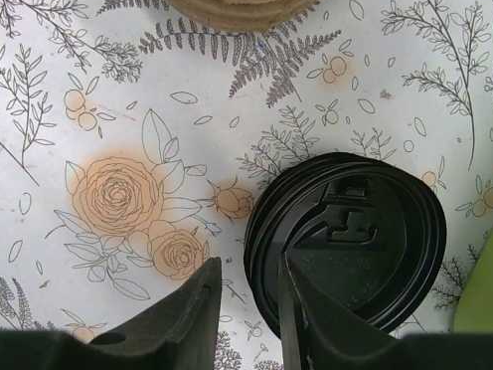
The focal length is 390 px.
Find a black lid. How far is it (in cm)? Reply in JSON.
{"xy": [357, 222], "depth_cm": 17.9}
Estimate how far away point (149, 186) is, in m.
0.191
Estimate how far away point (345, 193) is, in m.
0.172
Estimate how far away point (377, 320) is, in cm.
19.0
